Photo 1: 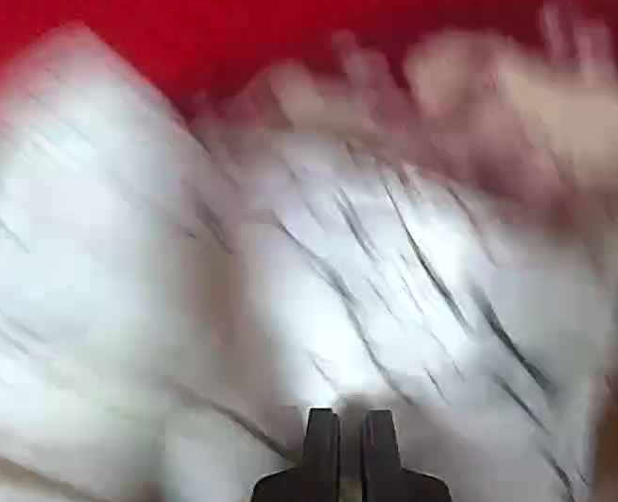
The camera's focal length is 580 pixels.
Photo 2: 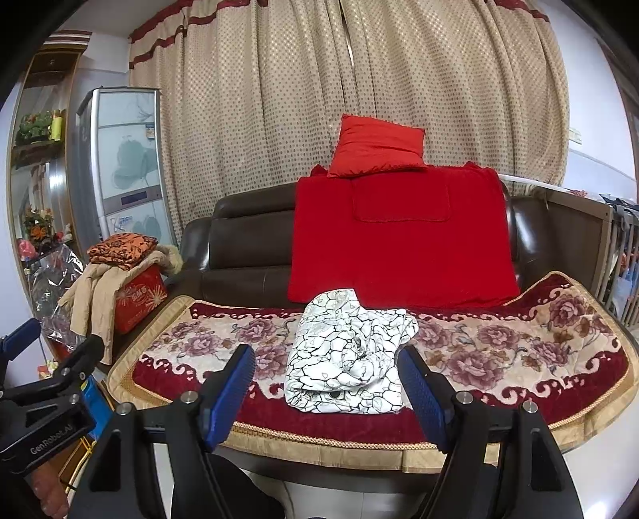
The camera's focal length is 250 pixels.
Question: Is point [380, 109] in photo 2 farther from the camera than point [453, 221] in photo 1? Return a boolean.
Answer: true

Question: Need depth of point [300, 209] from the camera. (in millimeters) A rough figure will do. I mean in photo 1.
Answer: 214

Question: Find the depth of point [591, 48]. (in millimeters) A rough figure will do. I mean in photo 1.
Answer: 240

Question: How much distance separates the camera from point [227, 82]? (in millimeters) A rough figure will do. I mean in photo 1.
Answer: 403

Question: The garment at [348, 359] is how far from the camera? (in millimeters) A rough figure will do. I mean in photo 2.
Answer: 425

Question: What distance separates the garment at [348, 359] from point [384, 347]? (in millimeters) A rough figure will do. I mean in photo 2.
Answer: 100

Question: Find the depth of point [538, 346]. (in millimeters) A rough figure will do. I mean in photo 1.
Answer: 159

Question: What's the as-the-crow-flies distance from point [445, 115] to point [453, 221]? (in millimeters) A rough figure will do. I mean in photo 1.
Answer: 89

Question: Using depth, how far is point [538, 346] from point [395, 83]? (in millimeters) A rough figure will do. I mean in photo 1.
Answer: 177

